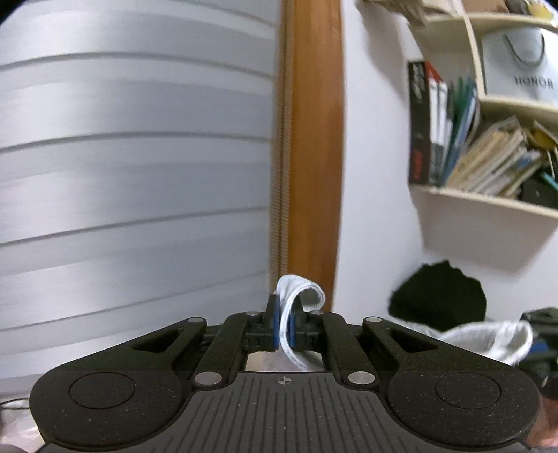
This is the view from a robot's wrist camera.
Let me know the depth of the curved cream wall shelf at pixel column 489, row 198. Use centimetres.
50.9 cm
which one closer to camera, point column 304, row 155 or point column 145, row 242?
Point column 145, row 242
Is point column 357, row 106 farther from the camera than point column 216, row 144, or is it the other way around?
Point column 357, row 106
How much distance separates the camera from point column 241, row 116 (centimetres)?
39.1 cm
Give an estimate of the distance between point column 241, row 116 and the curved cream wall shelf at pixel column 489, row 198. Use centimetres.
61.5 cm
